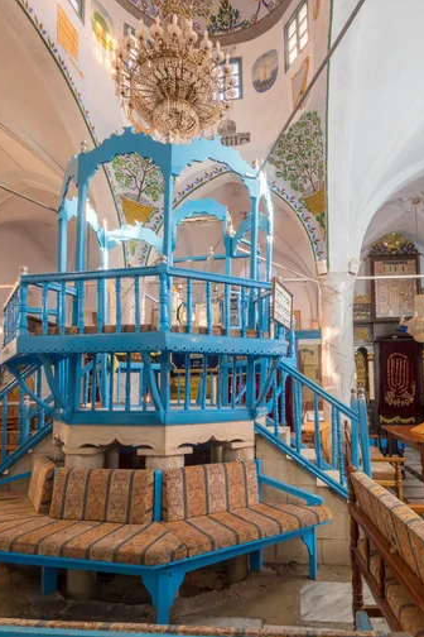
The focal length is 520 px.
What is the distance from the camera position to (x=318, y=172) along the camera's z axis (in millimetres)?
10423

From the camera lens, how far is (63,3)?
333 inches

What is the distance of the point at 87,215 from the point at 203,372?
2.63 metres

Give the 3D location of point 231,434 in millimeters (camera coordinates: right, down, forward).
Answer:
(172, 1009, 4592)

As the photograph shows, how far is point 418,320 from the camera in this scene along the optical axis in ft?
35.9

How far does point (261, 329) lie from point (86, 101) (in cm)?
667

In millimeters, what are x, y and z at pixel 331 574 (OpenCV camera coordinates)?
(1025, 2189, 4538)

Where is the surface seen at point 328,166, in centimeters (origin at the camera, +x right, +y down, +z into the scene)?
(232, -302, 1015)

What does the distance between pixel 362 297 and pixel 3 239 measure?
421 inches

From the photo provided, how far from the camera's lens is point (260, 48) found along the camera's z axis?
11.7 m

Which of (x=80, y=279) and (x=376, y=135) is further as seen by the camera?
(x=376, y=135)

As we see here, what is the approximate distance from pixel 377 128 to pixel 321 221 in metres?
2.09

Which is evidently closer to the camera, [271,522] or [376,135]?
[271,522]

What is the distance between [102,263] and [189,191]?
547 cm

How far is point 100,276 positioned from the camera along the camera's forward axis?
12.7ft

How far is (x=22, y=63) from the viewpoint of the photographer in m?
8.39

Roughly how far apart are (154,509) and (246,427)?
3.75 feet

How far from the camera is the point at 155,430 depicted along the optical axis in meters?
4.11

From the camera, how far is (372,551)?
3.03 meters

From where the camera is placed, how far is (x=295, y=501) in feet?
15.8

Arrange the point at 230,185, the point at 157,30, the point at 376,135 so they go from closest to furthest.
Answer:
the point at 157,30
the point at 376,135
the point at 230,185

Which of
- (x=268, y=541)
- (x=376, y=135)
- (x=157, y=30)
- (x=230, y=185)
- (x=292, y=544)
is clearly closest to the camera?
(x=268, y=541)
